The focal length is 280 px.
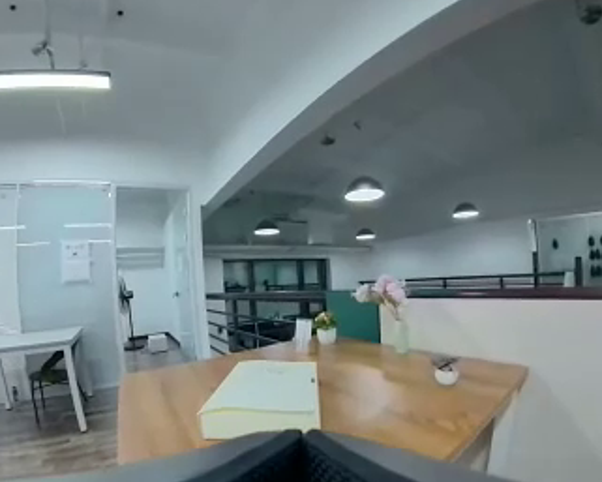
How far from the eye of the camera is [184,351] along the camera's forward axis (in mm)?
3893

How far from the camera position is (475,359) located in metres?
0.779

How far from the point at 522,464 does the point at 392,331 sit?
68.1 centimetres

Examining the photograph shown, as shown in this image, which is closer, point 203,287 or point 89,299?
point 89,299

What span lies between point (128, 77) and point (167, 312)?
418.3 cm

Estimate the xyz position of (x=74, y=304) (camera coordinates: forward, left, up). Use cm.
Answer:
(260.1, 251.2, -60.9)

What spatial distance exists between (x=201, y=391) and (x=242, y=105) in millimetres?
2621

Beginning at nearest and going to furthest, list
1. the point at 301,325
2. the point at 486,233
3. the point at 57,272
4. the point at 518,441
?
the point at 518,441, the point at 301,325, the point at 57,272, the point at 486,233

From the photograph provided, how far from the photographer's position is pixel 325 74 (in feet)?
5.302

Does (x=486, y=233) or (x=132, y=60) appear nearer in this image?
(x=132, y=60)

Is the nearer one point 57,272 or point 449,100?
point 57,272

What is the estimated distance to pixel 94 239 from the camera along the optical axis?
2864 millimetres

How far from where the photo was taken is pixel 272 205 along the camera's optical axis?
5875 millimetres

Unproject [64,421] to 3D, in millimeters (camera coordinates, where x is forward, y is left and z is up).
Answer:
(1724, 2091, -1460)

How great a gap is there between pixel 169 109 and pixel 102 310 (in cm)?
260.9

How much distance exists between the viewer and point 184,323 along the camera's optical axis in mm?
3755

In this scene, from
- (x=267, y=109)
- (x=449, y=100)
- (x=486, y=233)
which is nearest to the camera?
(x=267, y=109)

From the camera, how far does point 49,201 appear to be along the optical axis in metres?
2.627

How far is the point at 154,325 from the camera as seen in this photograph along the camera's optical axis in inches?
201.58

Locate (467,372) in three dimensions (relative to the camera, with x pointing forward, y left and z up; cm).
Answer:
(68.3, -48.5, -36.4)

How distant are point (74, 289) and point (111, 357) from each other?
87.1 centimetres

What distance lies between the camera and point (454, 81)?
115.65 inches

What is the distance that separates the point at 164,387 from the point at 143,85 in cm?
351.1
